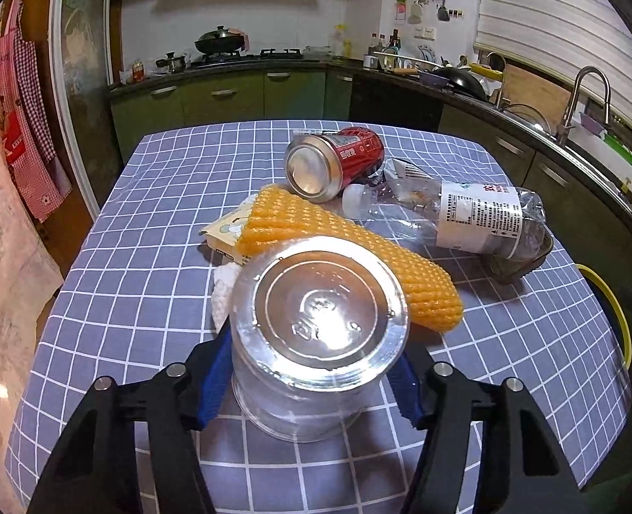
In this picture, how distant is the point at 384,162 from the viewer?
26.2 centimetres

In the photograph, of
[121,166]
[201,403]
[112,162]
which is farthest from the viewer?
[121,166]

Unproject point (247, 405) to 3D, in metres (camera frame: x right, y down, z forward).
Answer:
(-0.032, 0.071, 0.109)

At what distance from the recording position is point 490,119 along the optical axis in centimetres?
63.7

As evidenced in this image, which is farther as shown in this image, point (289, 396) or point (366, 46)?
point (366, 46)

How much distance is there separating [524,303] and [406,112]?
1.033 m

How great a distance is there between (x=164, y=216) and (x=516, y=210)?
307 mm

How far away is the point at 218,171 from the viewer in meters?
0.296

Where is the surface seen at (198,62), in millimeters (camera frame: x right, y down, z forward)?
(-699, -1187, 1162)

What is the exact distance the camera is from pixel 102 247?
192 mm

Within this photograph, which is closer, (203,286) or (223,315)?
(223,315)

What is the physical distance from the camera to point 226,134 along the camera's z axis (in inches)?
13.99

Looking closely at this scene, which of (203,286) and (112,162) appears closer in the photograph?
(203,286)

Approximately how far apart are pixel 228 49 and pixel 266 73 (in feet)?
1.069

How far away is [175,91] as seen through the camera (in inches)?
39.82

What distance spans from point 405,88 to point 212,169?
0.990m

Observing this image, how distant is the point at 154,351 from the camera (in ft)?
0.442

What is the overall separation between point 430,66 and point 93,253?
1438mm

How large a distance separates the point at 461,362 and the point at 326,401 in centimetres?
11.8

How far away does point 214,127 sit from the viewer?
0.361 metres

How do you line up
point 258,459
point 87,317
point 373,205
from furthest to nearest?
point 373,205, point 87,317, point 258,459

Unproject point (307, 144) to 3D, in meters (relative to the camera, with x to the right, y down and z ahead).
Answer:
(-0.007, -0.095, 0.209)

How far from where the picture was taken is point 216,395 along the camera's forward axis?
77 millimetres
